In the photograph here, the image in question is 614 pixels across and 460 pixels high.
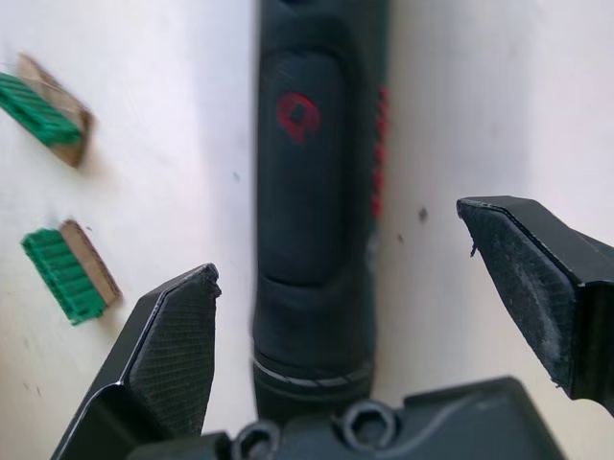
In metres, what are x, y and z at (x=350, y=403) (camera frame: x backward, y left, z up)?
(-0.116, -0.013, -0.055)

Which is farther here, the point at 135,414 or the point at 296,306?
the point at 296,306

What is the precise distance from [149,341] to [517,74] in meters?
0.13

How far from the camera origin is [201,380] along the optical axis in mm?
87

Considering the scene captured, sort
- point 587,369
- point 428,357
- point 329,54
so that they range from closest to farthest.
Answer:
point 587,369, point 329,54, point 428,357

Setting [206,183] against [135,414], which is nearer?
[135,414]

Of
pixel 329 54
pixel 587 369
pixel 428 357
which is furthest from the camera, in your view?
pixel 428 357

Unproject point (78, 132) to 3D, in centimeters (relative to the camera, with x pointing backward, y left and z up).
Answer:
(-18.2, 11.2, 4.6)

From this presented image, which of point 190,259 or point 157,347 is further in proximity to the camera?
point 190,259

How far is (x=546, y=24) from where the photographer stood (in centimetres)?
11.2

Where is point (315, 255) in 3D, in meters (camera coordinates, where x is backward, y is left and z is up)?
(-0.116, -0.002, -0.009)

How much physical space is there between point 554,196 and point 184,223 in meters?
0.14

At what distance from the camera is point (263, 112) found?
0.350 feet

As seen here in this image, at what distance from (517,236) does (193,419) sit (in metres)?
0.08

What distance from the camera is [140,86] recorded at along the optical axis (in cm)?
16.4

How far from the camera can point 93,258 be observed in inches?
7.68

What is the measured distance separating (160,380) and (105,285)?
14.7cm

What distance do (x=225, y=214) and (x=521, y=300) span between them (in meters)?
0.12

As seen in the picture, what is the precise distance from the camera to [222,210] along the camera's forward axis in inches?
6.33

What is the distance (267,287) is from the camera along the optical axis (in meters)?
0.12

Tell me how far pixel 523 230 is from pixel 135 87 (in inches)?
6.40

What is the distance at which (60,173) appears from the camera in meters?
0.19

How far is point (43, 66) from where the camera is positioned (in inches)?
7.12
